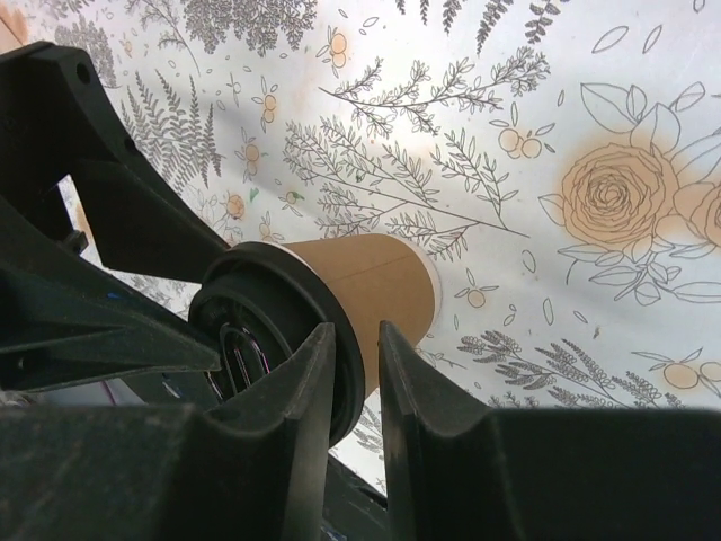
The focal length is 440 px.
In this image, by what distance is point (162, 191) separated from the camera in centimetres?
19.8

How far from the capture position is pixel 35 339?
15.7 centimetres

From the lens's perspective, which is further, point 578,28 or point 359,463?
point 359,463

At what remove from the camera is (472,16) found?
0.614 ft

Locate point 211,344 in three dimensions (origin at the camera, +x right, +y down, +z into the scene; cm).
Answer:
(-6.0, 2.8, 17.8)

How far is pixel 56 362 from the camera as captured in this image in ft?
0.565

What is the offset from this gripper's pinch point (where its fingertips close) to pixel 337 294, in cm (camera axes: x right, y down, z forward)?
(-0.7, -1.2, 1.8)

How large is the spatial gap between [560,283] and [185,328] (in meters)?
0.160

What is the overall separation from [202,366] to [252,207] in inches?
5.92

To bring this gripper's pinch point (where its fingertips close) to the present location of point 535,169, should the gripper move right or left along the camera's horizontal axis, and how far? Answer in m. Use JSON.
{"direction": "right", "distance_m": 0.076}

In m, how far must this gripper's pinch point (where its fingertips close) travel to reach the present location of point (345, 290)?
0.027

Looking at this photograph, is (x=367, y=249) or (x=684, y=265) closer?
(x=684, y=265)

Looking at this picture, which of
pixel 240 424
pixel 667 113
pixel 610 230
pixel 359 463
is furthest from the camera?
pixel 359 463

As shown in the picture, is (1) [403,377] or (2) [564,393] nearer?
(1) [403,377]

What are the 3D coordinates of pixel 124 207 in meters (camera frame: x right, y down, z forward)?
(-0.106, -0.030, 0.197)

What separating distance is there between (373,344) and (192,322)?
77 millimetres

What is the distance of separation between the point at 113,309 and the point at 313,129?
0.150 meters

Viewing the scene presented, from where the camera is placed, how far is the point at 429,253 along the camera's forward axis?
231 millimetres

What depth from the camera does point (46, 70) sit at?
163 millimetres

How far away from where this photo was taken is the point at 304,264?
168 millimetres

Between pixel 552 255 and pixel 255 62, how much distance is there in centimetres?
20.5

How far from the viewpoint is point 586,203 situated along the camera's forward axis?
0.180 m

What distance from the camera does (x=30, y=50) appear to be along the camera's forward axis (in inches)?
6.42

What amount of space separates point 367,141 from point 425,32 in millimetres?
59

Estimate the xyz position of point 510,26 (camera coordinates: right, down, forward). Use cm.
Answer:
(6.1, -10.2, 17.9)

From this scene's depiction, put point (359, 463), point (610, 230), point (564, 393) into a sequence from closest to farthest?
point (610, 230) < point (564, 393) < point (359, 463)

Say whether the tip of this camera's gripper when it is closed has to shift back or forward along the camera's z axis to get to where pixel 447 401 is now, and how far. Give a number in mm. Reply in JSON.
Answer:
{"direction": "back", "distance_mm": 68}
